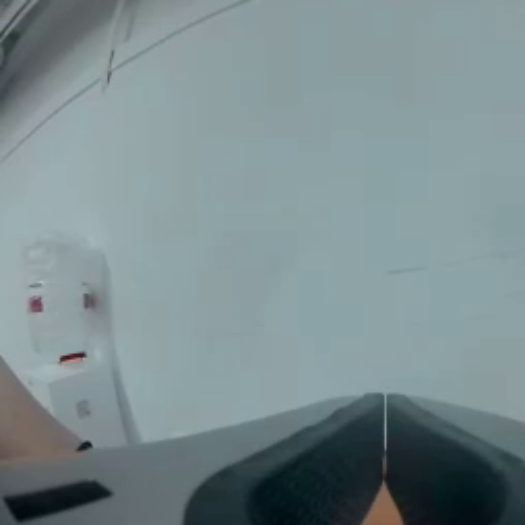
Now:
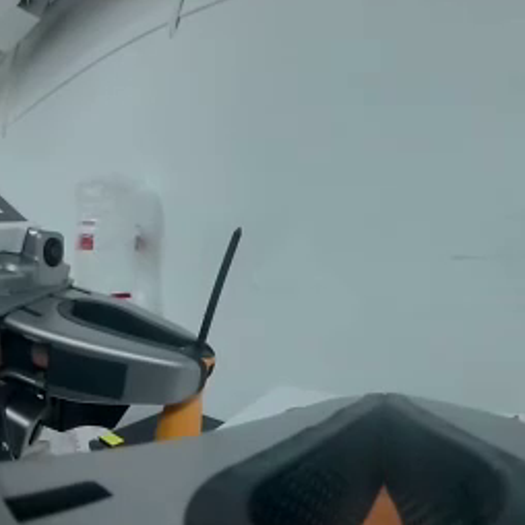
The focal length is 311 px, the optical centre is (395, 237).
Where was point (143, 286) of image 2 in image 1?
[97, 344]
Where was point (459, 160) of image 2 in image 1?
[383, 170]
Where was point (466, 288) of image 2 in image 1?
[409, 303]
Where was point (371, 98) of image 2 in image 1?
[289, 122]
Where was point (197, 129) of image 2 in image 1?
[133, 178]
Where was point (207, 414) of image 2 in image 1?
hidden
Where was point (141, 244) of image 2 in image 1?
[90, 302]
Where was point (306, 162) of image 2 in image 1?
[234, 196]
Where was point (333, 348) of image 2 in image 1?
[284, 385]
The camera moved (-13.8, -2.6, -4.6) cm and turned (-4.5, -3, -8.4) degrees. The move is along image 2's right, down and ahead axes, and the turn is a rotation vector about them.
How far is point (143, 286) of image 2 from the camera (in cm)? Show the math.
Same point in image 1: (97, 344)
Lens distortion: too large to triangulate
Estimated depth ≈ 101.9 cm
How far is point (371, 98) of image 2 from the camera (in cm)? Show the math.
Same point in image 1: (289, 122)
Lens distortion: too large to triangulate
Estimated depth ≈ 90.5 cm
